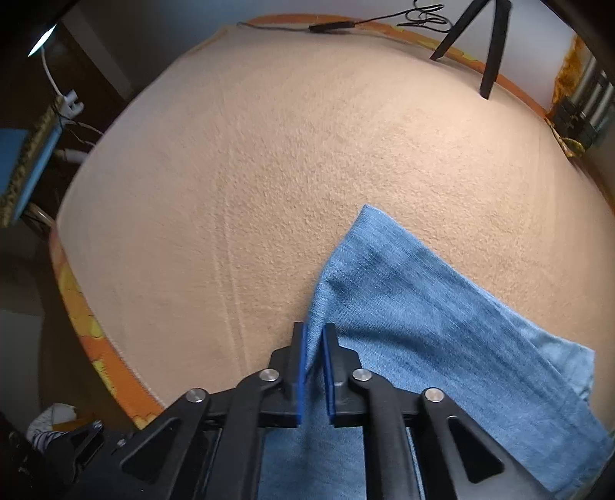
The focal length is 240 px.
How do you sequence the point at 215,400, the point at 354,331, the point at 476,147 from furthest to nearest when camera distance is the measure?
the point at 476,147
the point at 354,331
the point at 215,400

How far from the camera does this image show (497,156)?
0.510 feet

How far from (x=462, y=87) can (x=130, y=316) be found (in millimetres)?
424

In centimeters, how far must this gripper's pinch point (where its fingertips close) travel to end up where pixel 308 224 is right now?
7.0

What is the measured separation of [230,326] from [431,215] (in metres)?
0.160

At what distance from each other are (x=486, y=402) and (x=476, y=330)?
0.050 m

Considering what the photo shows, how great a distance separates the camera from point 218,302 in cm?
15.5

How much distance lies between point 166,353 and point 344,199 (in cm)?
17.7

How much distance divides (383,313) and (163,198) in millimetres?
205

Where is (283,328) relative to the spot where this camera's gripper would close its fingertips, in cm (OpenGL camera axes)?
(-1.6, -0.6, -1.7)

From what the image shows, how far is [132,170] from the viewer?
206mm

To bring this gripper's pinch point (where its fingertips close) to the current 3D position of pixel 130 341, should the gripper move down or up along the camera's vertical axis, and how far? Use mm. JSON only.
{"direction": "down", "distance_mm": 33}

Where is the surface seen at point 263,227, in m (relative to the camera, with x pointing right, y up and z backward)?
(-0.031, 0.024, -0.165)

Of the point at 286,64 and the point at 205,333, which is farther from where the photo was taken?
the point at 286,64

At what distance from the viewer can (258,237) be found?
163mm

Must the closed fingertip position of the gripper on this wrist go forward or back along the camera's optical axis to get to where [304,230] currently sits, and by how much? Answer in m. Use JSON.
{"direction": "forward", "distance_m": 0.031}

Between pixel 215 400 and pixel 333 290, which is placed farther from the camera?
pixel 333 290

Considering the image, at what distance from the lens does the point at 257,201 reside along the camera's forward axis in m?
0.172

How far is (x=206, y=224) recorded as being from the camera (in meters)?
0.171

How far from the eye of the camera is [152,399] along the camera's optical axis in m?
0.141

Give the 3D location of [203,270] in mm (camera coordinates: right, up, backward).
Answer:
(-76, -6, -162)

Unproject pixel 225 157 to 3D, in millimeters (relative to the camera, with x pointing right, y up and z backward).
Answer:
(-73, 93, -189)

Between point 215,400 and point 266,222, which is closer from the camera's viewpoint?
point 215,400

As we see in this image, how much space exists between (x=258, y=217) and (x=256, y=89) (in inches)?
6.47

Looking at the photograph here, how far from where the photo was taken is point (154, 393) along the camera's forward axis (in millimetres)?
144

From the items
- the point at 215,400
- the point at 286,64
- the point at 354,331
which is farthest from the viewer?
the point at 286,64

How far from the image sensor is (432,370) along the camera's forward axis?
109 mm
